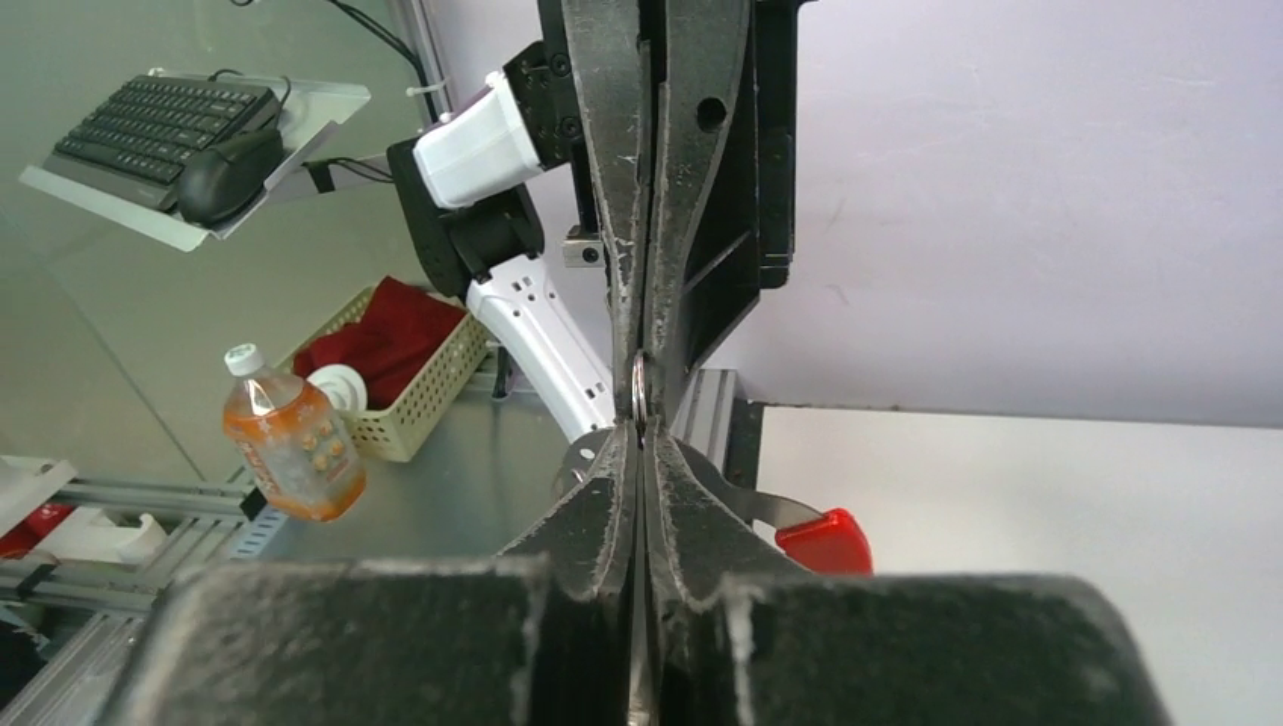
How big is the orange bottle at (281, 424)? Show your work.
Real size: about 20.0 cm
Opposite edges: (233, 347), (338, 515)
Apparent size = sqrt((338 - 233)^2 + (515 - 347)^2) = 198 px
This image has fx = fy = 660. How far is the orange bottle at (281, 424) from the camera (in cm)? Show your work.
Distance from the camera = focal length * real size / apparent size = 660 * 20.0 / 198 = 66.7 cm
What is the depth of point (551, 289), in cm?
53.6
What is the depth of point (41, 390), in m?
1.46
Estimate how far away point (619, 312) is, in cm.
15.8
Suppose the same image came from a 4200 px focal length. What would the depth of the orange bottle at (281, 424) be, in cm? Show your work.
Distance from the camera = focal length * real size / apparent size = 4200 * 20.0 / 198 = 424.2 cm
